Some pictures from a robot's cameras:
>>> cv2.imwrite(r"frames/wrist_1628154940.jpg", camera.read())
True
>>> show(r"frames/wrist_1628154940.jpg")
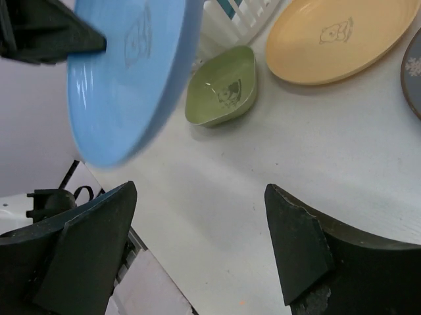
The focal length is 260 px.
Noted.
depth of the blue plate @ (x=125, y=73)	21 cm
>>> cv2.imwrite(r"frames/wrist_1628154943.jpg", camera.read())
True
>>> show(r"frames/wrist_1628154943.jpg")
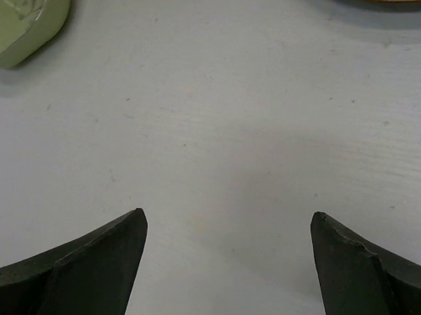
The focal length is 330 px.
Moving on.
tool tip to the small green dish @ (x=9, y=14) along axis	27 cm
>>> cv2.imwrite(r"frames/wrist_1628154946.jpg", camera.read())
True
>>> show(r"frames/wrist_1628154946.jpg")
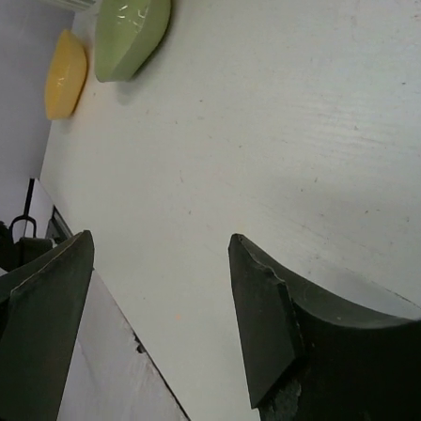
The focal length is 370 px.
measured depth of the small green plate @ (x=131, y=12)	45 cm
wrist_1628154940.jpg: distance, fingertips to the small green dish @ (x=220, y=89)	36 cm
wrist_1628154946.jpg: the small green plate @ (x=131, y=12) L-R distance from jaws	5 cm to the left
